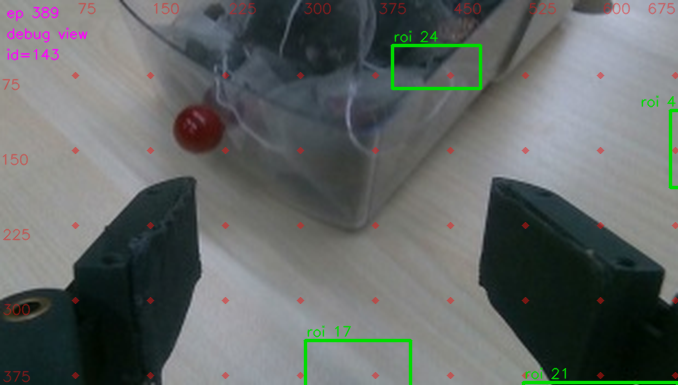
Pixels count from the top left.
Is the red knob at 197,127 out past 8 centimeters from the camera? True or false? true
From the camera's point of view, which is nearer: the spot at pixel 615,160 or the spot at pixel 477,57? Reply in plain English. the spot at pixel 477,57
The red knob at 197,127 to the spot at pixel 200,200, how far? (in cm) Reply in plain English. They're about 3.5 centimeters apart.
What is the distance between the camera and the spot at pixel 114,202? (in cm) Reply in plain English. It's 17.7 centimeters away.
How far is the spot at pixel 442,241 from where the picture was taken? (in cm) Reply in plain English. That's 18.8 centimeters.
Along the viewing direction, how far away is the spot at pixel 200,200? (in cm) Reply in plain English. 18.3 centimeters from the camera.
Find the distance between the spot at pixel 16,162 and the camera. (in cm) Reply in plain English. The depth is 18.2 centimeters.
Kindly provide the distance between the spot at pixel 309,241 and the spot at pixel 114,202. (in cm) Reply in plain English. Best guess: 7.7 centimeters.
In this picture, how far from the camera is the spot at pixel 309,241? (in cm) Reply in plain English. Somewhere near 17.9 centimeters.
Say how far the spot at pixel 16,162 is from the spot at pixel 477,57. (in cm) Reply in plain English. It comes to 18.8 centimeters.
